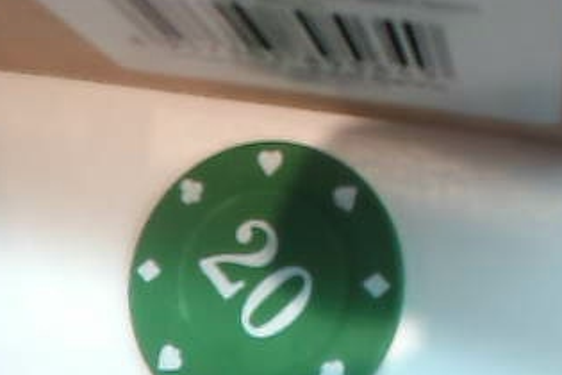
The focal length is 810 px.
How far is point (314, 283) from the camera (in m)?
0.11
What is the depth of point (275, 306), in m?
0.11
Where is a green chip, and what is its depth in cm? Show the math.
Pixel: (266, 274)
Endpoints: (131, 287), (402, 287)
Apparent size = 402 - 131 = 271 px
Real size ≈ 3.8 cm
Distance from the camera = focal length * real size / apparent size = 810 * 3.8 / 271 = 11.4 cm
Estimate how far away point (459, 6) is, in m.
0.07
